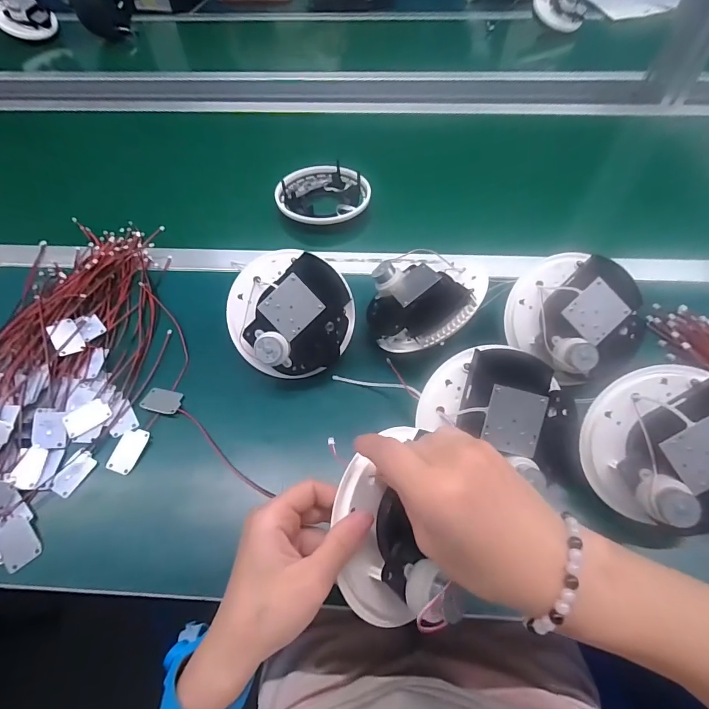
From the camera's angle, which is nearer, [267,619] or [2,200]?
[267,619]

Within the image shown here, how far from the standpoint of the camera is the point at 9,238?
4.106ft

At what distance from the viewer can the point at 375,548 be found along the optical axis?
0.250 meters

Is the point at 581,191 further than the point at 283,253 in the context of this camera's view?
Yes

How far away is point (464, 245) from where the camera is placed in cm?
119.0

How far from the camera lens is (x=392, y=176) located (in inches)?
45.49

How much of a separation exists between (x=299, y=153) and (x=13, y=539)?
1.083 metres

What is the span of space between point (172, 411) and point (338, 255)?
269mm

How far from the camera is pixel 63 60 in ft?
3.382

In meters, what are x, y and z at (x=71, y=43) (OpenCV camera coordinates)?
(-0.773, -0.848, 1.065)

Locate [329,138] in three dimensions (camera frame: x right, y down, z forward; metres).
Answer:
(-0.070, -0.610, 1.100)

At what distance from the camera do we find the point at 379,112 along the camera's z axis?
1.062 metres

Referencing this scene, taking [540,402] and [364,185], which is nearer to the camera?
[540,402]

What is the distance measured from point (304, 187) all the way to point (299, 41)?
1.245m

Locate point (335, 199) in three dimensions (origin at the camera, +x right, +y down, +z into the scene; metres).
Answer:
(-0.028, -0.226, 0.570)

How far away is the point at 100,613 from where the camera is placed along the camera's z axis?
911 mm

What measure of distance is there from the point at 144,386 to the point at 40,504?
0.418ft

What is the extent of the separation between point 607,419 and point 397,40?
159.5 centimetres

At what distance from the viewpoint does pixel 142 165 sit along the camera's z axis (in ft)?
3.260

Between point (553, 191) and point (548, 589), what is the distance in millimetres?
1069

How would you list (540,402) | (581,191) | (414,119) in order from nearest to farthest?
(540,402)
(581,191)
(414,119)

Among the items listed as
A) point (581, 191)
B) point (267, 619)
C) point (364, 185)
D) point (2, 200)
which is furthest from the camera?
point (2, 200)

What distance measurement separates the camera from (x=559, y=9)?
91.5 cm
